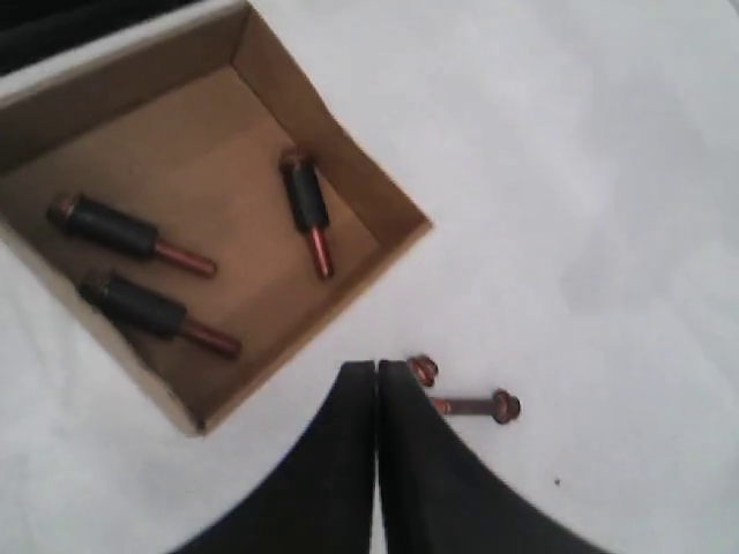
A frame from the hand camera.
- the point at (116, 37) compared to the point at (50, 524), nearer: The point at (50, 524)
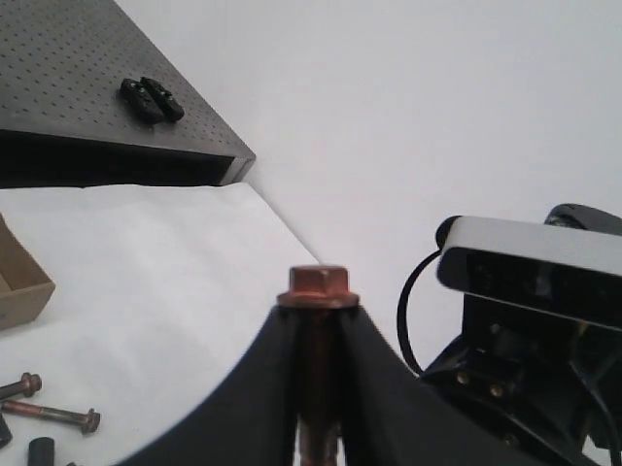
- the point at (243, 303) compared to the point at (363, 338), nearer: The point at (363, 338)
